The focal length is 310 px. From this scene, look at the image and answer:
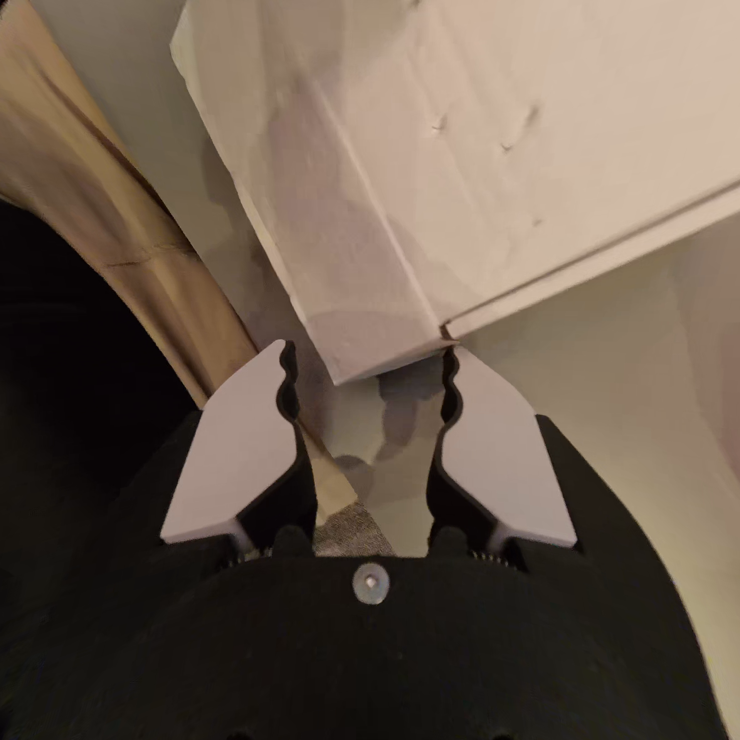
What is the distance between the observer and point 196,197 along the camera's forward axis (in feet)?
0.585

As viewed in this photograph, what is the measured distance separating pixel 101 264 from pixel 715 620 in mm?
381

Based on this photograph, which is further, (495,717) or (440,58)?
(440,58)

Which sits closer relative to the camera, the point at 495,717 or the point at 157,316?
the point at 495,717

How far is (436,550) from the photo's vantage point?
2.25 inches

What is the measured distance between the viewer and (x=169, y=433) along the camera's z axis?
0.187 meters

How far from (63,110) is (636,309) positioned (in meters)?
0.358

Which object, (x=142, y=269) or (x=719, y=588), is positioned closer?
(x=719, y=588)

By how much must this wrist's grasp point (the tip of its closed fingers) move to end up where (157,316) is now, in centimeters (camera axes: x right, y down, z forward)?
(-14.2, -2.5, 6.4)

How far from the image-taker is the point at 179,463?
2.86 inches

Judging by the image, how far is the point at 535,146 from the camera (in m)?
0.086

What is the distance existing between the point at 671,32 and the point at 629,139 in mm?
22

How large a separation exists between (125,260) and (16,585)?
18.1 centimetres

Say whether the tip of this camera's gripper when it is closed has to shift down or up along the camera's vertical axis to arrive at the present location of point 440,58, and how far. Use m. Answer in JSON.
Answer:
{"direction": "up", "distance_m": 0.078}

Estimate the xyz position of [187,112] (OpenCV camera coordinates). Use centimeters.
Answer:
(-9.9, -14.0, 16.9)

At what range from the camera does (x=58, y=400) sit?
5.71 inches

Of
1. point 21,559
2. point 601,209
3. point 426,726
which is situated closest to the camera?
point 426,726

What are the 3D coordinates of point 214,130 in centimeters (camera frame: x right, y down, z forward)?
(-6.1, -9.3, 12.1)

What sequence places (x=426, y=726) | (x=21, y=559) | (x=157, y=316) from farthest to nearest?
(x=157, y=316)
(x=21, y=559)
(x=426, y=726)

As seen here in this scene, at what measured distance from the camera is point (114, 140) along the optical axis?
21.3 centimetres

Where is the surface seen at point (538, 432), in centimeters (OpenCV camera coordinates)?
(4.5, 1.7, 8.3)

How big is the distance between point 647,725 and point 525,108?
124mm

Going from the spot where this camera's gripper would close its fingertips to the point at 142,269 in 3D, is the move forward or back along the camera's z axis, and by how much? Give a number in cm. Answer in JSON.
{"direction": "forward", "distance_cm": 7.0}

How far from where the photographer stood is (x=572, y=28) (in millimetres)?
79

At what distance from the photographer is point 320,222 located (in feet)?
0.367

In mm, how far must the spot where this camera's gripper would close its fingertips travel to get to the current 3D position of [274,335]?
69

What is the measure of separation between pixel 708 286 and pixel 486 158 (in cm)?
10.7
